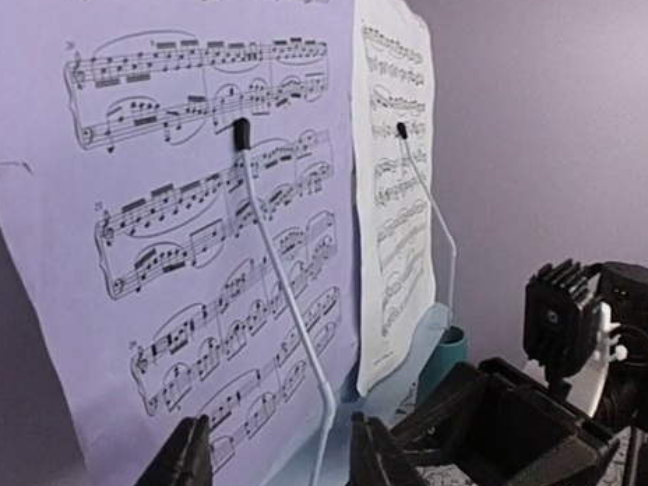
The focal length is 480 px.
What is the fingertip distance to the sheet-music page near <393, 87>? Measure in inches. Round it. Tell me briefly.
Around 12 in, I'd say.
